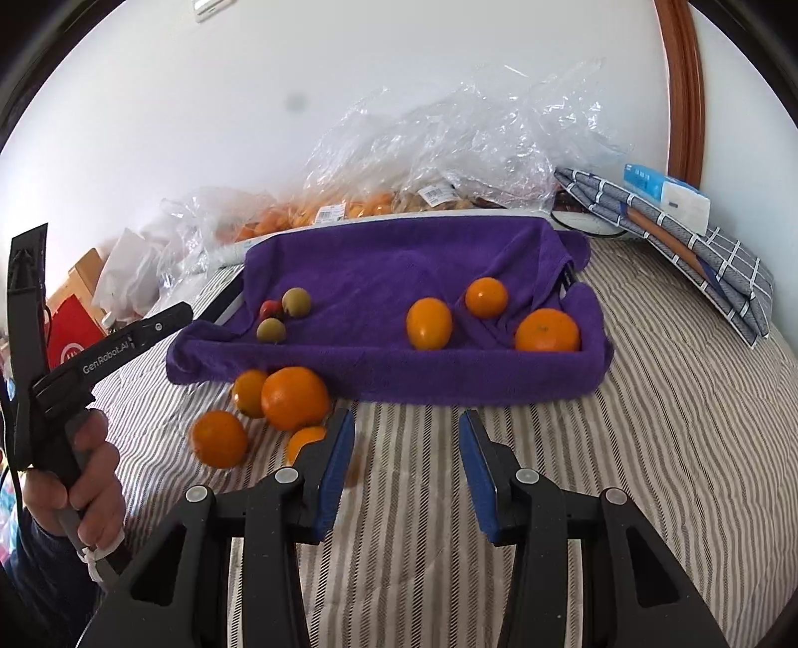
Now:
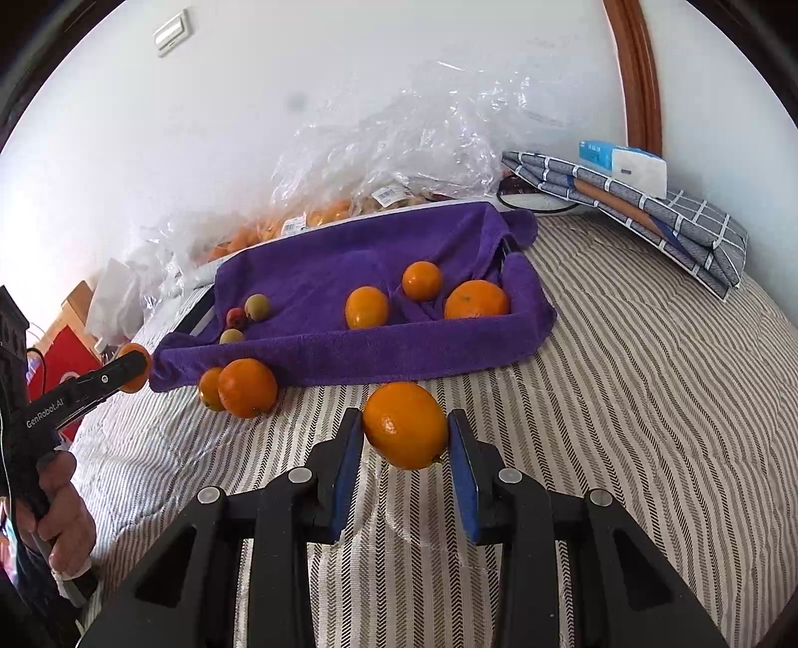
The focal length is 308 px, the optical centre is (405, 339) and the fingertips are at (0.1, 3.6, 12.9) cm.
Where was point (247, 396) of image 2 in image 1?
[298, 410]
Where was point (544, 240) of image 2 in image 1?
[593, 264]
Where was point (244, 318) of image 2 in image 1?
[281, 313]
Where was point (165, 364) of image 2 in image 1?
[189, 355]
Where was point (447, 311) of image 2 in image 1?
[519, 338]
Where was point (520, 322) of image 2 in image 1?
[592, 360]
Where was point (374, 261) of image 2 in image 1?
[424, 266]
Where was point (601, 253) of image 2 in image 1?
[647, 286]
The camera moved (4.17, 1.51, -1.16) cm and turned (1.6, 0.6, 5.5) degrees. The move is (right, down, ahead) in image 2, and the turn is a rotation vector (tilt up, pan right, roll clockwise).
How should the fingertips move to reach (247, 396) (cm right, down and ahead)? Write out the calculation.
Same point in image 1: (298, 410)
Lens distortion: too large to triangulate
Depth by eye ≈ 17.7 cm
Right of the camera ≈ -10.1 cm
Down from the camera ≈ 3.7 cm
Offset = (right, down, depth) - fingertips = (-10.1, 3.7, 17.7) - (0.1, 3.6, 12.9) = (-10.2, 0.1, 4.8) cm
Would the fingertips close on that exact spot? no
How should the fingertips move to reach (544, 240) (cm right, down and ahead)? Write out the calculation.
Same point in image 1: (593, 264)
Lens distortion: too large to triangulate
Depth by eye ≈ 29.2 cm
Right of the camera ≈ 14.8 cm
Down from the camera ≈ -10.5 cm
Offset = (right, down, depth) - fingertips = (14.8, -10.5, 29.2) - (0.1, 3.6, 12.9) = (14.7, -14.1, 16.3) cm
Would the fingertips close on that exact spot? no
